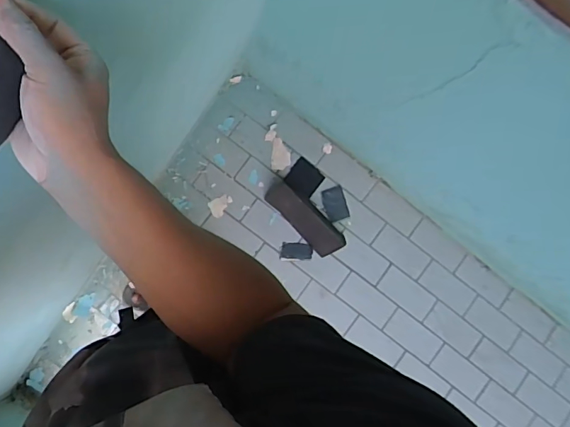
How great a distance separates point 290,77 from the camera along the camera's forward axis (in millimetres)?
1545

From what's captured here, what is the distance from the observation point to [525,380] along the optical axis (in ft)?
5.51

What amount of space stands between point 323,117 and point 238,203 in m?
0.39

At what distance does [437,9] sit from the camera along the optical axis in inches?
46.93

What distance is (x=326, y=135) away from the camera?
1623 mm

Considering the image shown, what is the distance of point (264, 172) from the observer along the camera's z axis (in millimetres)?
1567

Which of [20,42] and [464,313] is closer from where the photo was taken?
[20,42]

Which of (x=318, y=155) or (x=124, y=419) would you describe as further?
(x=318, y=155)

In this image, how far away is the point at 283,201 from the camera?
1562mm

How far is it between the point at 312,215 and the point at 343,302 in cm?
30.8

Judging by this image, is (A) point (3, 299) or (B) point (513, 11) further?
(B) point (513, 11)

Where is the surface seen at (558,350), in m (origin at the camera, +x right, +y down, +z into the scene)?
(0.877, 0.463, 1.720)

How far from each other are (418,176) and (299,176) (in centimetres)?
36.3

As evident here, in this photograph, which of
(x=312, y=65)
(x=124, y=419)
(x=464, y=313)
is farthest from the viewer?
(x=464, y=313)

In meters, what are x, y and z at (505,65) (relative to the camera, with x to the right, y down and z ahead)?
(0.400, -0.275, 1.002)

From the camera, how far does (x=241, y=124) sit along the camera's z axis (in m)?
1.59

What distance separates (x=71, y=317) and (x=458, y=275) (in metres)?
1.28

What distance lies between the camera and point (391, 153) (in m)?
1.55

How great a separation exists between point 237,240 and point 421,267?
0.61 m

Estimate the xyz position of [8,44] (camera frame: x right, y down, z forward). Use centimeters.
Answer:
(-18.8, -11.6, 29.2)

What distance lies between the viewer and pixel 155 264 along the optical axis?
0.37m

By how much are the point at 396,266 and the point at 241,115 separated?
2.374 ft

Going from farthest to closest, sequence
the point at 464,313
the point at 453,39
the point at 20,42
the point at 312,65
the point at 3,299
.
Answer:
the point at 464,313, the point at 312,65, the point at 453,39, the point at 3,299, the point at 20,42
